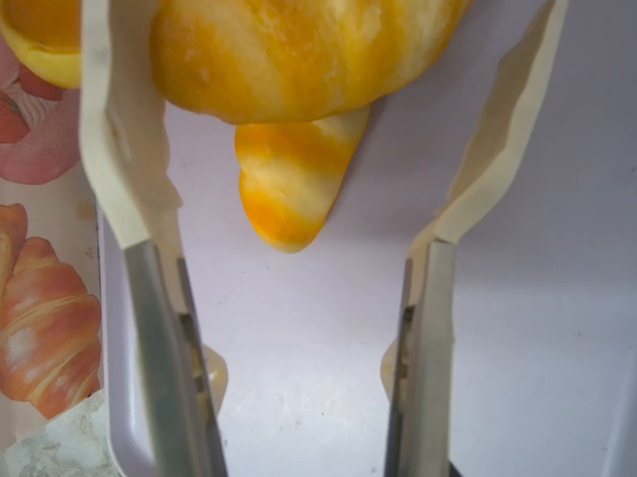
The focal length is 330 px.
Current distance from fingertips to the tray located at (510, 373) in cm? Just the number. Answer: 10.7
